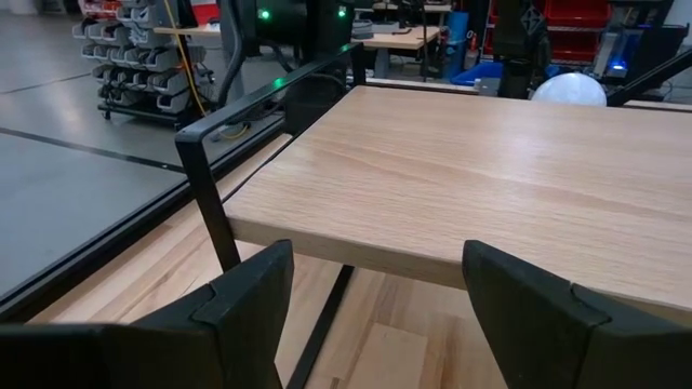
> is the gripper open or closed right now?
the gripper is open, with a gap between its two dark fingers.
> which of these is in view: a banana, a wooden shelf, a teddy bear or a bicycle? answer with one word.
shelf
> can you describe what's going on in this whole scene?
a gripper with two dark fingers is in front of a light wooden shelf held up by a black metal frame, which stands over a wood surface. behind it there's a workshop-like space with a grey floor, a rack of grey bins, red bins and some dark equipment with green lights.
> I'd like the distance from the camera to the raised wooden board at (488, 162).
0.181 m
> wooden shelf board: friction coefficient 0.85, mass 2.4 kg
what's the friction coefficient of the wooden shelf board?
the wooden shelf board's friction coefficient is 0.85.
